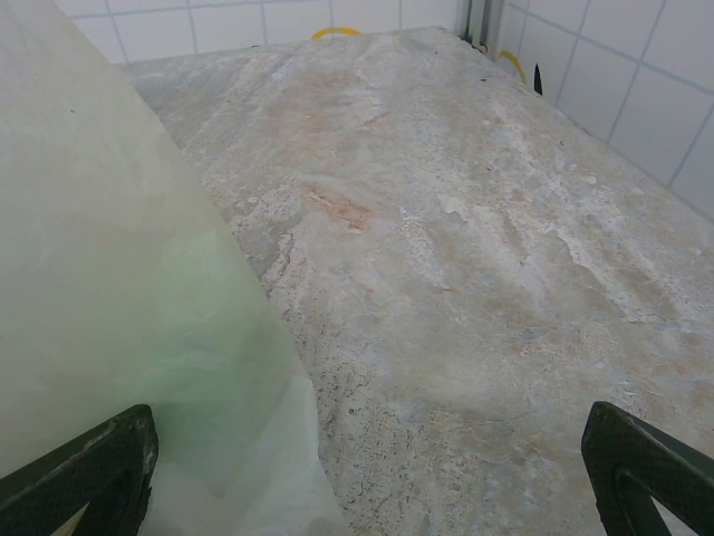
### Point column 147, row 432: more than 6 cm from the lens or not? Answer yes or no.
yes

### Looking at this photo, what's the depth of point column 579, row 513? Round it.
13 cm

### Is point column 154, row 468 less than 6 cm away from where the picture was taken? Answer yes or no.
no

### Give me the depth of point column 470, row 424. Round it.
15 cm

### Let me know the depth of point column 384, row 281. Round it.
20 cm

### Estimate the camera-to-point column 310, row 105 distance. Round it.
34 cm

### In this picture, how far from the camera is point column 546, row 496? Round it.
13 cm

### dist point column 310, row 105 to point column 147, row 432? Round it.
30 cm

